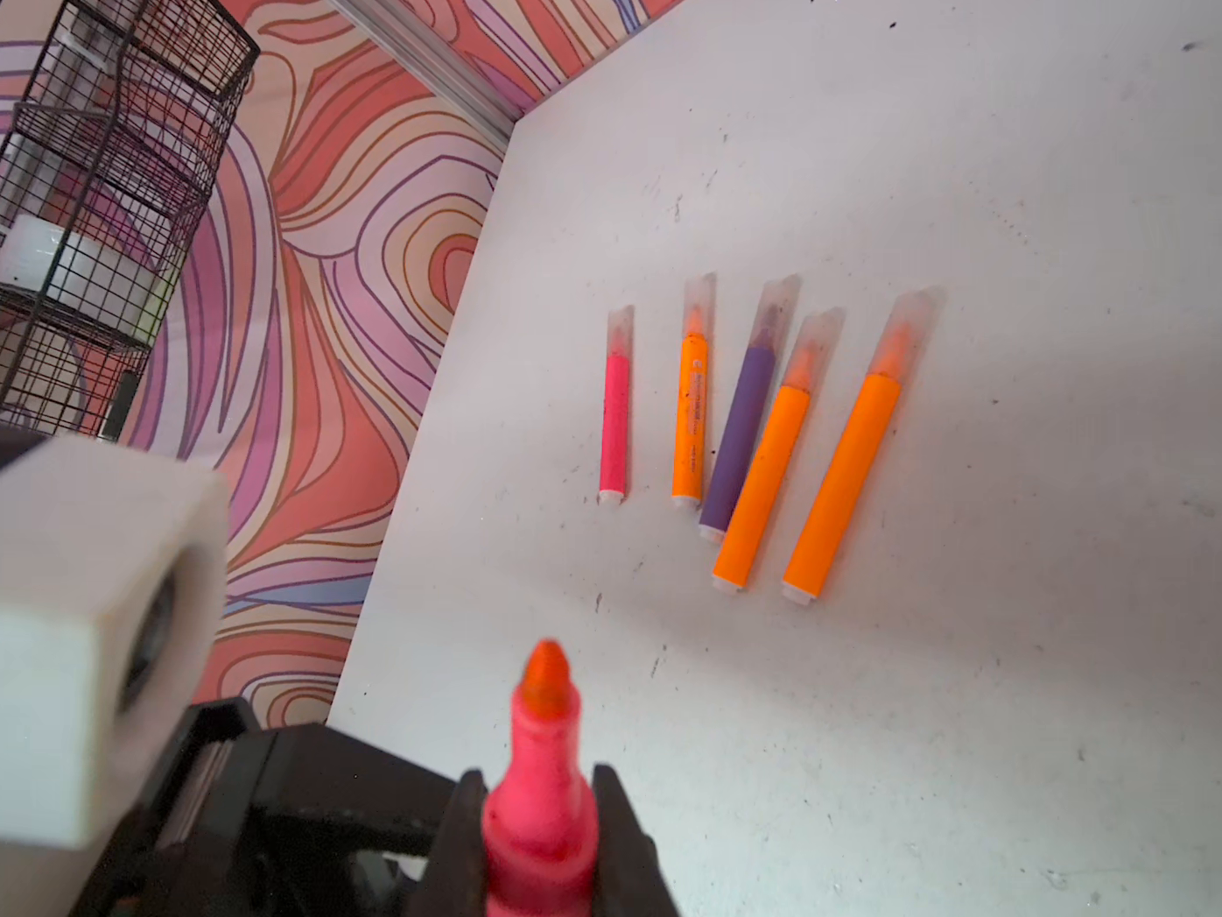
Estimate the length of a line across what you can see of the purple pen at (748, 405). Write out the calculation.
True size: about 14.0 cm
Edge pixels: (710, 541), (784, 278)
Size in pixels = sqrt((784 - 710)^2 + (541 - 278)^2) = 273 px
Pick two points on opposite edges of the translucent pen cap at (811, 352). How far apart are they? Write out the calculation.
True size: about 4.0 cm
Edge pixels: (799, 389), (826, 311)
Size in pixels = sqrt((826 - 799)^2 + (389 - 311)^2) = 83 px
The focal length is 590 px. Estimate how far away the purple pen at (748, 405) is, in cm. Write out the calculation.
Distance = focal length * true size / size in pixels = 590 * 14.0 / 273 = 30.3 cm
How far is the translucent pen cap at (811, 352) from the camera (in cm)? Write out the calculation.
Distance = focal length * true size / size in pixels = 590 * 4.0 / 83 = 28.4 cm
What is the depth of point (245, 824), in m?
0.11
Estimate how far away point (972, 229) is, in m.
0.26
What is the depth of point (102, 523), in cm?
6.2
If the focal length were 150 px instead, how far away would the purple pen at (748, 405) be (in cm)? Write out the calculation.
Distance = focal length * true size / size in pixels = 150 * 14.0 / 273 = 7.7 cm
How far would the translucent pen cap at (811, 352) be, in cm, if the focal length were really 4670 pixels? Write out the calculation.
Distance = focal length * true size / size in pixels = 4670 * 4.0 / 83 = 225.1 cm
